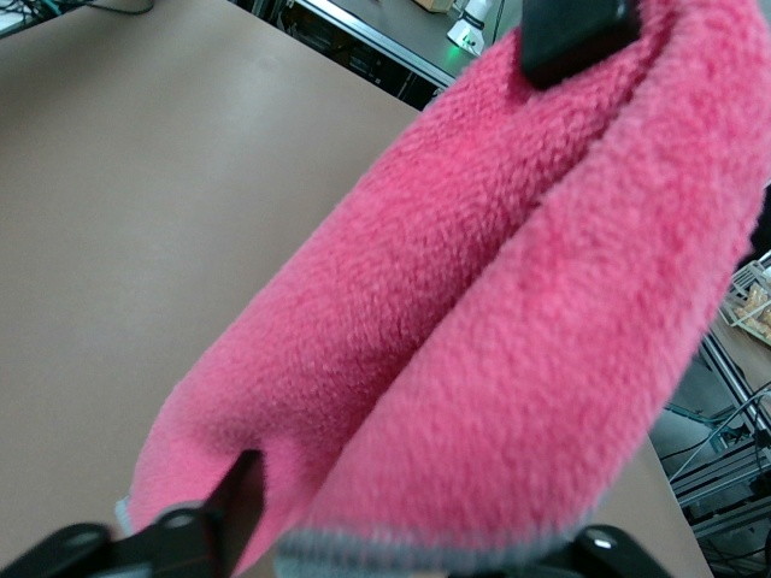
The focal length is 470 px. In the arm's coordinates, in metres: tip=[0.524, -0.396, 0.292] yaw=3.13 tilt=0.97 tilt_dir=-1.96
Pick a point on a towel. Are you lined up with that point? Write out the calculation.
Towel: at (453, 367)
Where the gripper would land if it went straight down: (359, 470)
Error right in the picture ≈ -0.020 m (as if seen from straight overhead; perspective puts the point's pixel right of the landing spot)
Error up in the picture ≈ -0.018 m (as if seen from straight overhead; perspective puts the point's pixel above the landing spot)
Picture right, in the arm's axes = (cos(yaw), sin(yaw)) = (cos(3.13), sin(3.13)) = (-1.000, 0.012)
Picture up, in the arm's axes = (-sin(yaw), cos(yaw)) = (-0.012, -1.000)
Move = error right * picture right + error up * picture up = -0.020 * (-1.000, 0.012) + (-0.018) * (-0.012, -1.000) = (0.020, 0.018) m
Target = tip + move = (0.524, -0.396) + (0.020, 0.018) = (0.544, -0.378) m
Distance to move = sqrt(0.020^2 + 0.018^2) = 0.027 m
Lined up (within 0.02 m)? 0.027 >= 0.02, so no
